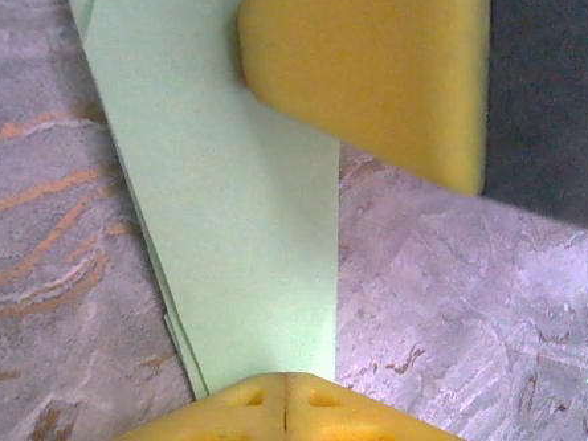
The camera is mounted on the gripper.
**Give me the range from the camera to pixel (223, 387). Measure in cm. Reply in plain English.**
The distance between the camera and pixel (223, 387) comes out to 8.8 cm.

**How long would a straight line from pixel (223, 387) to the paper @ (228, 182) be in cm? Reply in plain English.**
The paper @ (228, 182) lies at a distance from pixel (223, 387) of about 3.5 cm.

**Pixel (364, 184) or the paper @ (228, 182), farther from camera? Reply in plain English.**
Comparing the paper @ (228, 182) and pixel (364, 184), the more distant object is pixel (364, 184).

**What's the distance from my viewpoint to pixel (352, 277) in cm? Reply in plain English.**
The scene depth at pixel (352, 277) is 11.0 cm.

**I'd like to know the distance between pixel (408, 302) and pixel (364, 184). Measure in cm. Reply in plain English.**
The vector from pixel (408, 302) to pixel (364, 184) has a length of 3.5 cm.

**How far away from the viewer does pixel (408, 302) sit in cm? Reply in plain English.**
Relative to the camera, pixel (408, 302) sits at a depth of 12.7 cm.

